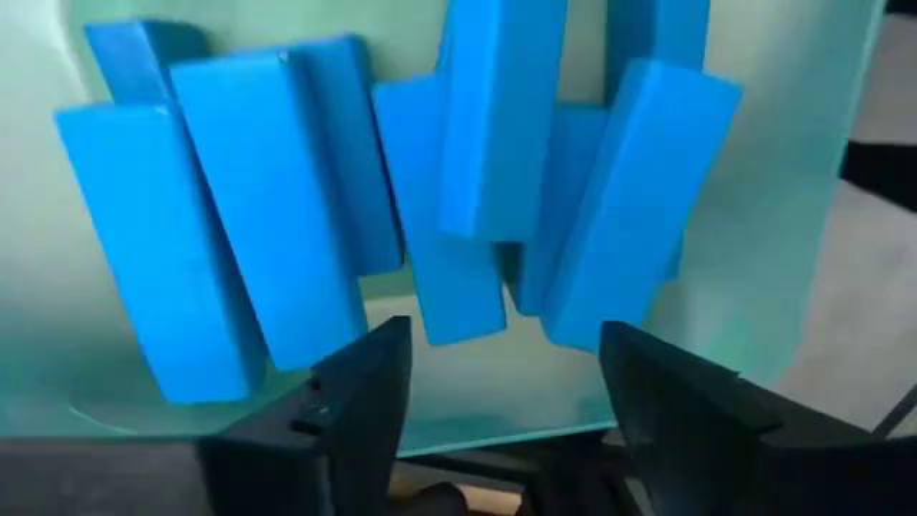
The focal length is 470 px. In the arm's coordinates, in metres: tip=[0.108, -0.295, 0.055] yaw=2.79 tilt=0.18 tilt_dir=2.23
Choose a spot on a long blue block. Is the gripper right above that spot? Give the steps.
Long blue block: at (244, 92)
Where the gripper would land: (487, 299)
Offset right in the picture ≈ -0.052 m
Offset up in the picture ≈ 0.055 m
Picture right, in the arm's axes = (cos(yaw), sin(yaw)) = (cos(2.79), sin(2.79)) = (-0.939, 0.344)
Picture up, in the arm's axes = (-sin(yaw), cos(yaw)) = (-0.344, -0.939)
Move = offset right × picture right + offset up × picture up = -0.052 × (-0.939, 0.344) + 0.055 × (-0.344, -0.939) = (0.030, -0.070) m
Goal = tip + move = (0.108, -0.295) + (0.030, -0.070) = (0.138, -0.365) m
Length of the move = √(0.030² + (-0.070)²) = 0.076 m
Lined up (within 0.02 m)? 0.076 ≥ 0.02, so no
